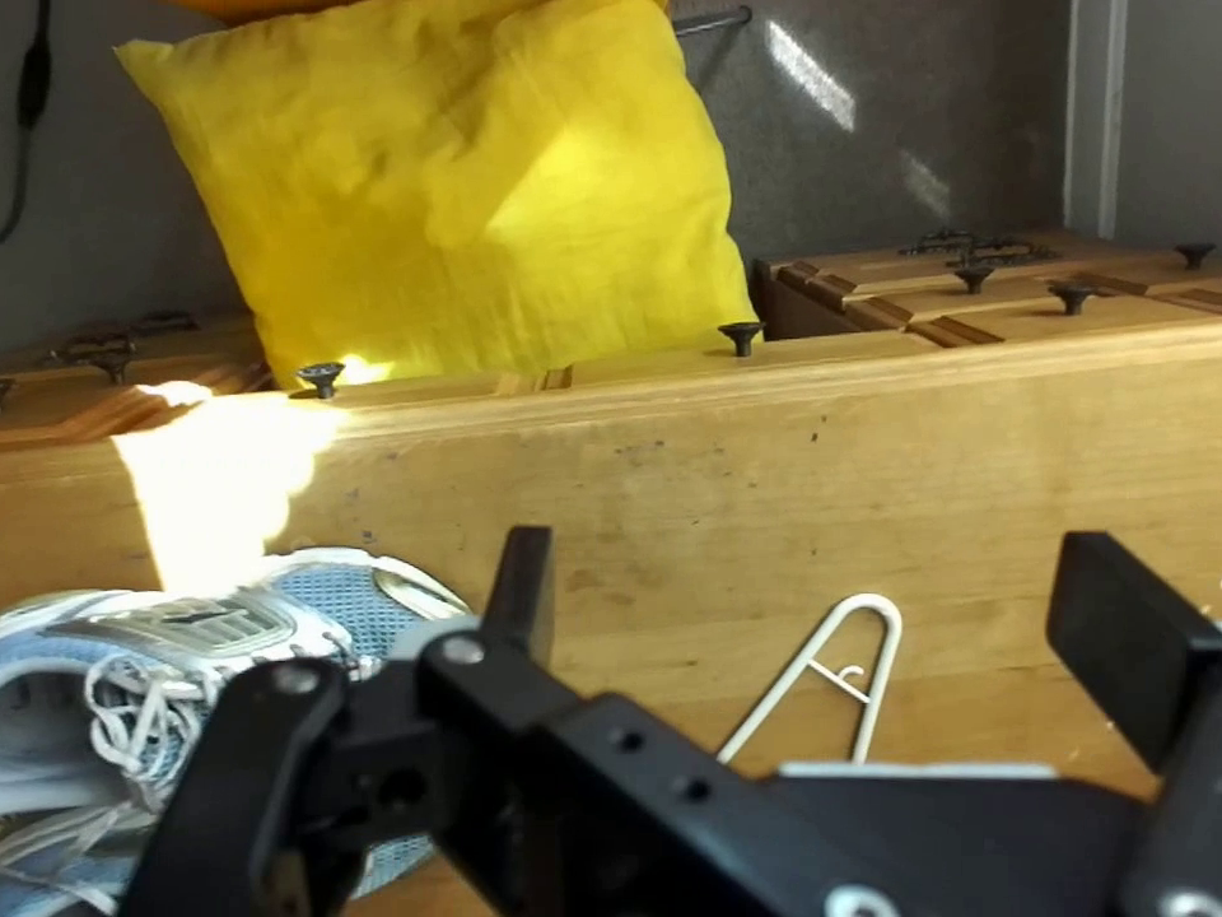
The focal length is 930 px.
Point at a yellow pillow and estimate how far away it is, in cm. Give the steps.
Pixel: (463, 191)
Opposite edges: (200, 196), (731, 196)
Span in the image = 731 − 200 = 531 px
Physical span ≈ 41.1 cm
Depth = focal length × physical span ÷ span in the image = 930 × 41.1 ÷ 531 = 72.0 cm
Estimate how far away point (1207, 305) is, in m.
0.60
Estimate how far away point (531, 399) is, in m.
0.52
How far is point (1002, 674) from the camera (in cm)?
56.9
